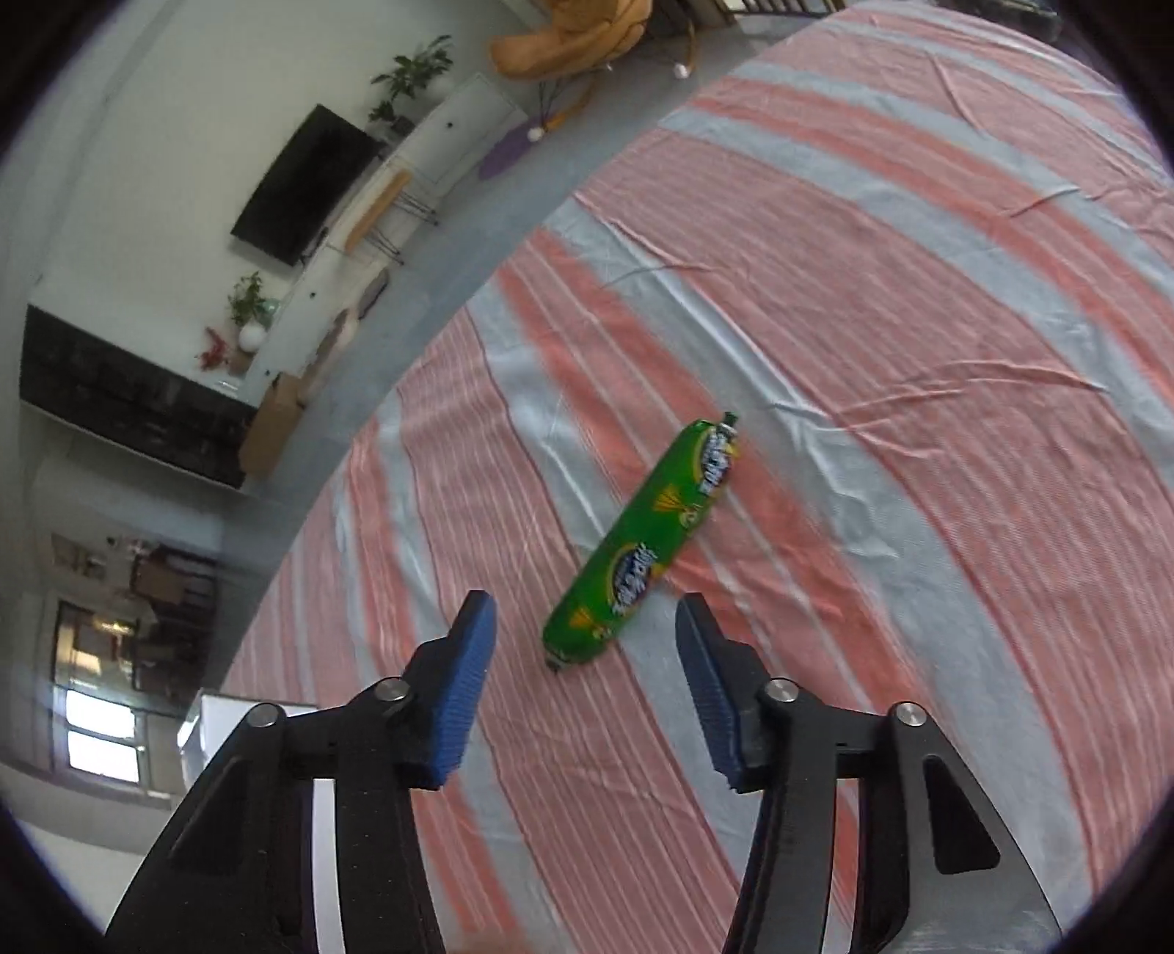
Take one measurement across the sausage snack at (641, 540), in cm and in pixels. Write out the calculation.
Actual size ≈ 2.3 cm
Opposite edges: (615, 521), (672, 562)
Apparent size = √((672 − 615)² + (562 − 521)²) = 70 px
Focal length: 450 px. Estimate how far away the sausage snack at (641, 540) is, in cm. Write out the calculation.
Distance from the camera = focal length × actual size ÷ apparent size = 450 × 2.3 ÷ 70 = 14.8 cm
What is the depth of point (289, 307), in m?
2.031
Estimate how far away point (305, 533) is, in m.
0.380
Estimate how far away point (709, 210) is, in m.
0.192
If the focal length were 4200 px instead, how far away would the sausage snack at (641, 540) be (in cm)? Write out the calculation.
Distance from the camera = focal length × actual size ÷ apparent size = 4200 × 2.3 ÷ 70 = 138.0 cm
